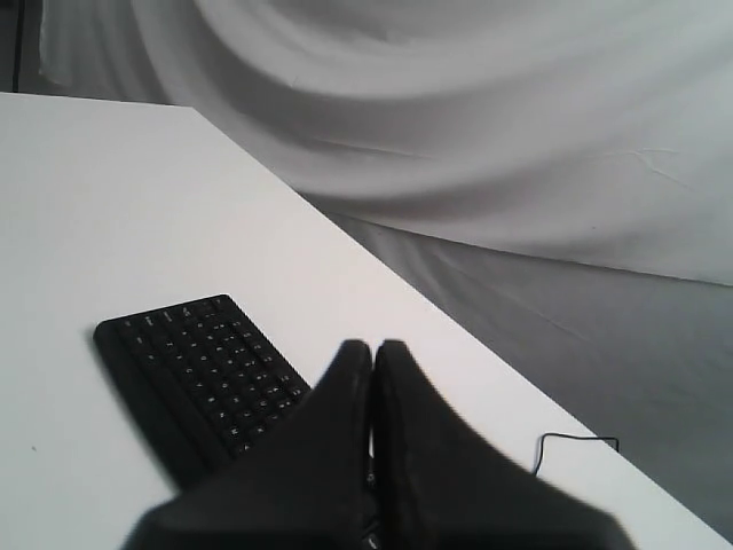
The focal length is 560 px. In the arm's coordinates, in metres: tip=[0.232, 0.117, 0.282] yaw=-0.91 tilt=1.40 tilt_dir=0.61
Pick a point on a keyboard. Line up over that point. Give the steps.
Keyboard: pixel (207, 389)
Going straight down, the gripper lands: below the picture
Offset right in the picture ≈ -0.045 m
Offset up in the picture ≈ 0.277 m
Picture right, in the arm's axes = (cos(yaw), sin(yaw)) = (cos(-0.91), sin(-0.91)) = (0.614, -0.790)
Picture up, in the arm's axes = (-sin(yaw), cos(yaw)) = (0.790, 0.614)
Move = offset right * picture right + offset up * picture up = -0.045 * (0.614, -0.790) + 0.277 * (0.790, 0.614) = (0.191, 0.206) m
New position = tip + move = (0.232, 0.117) + (0.191, 0.206) = (0.423, 0.323) m
Distance to move = sqrt(0.191^2 + 0.206^2) = 0.281 m
Lined up already (within 0.02 m)? 0.281 >= 0.02, so no
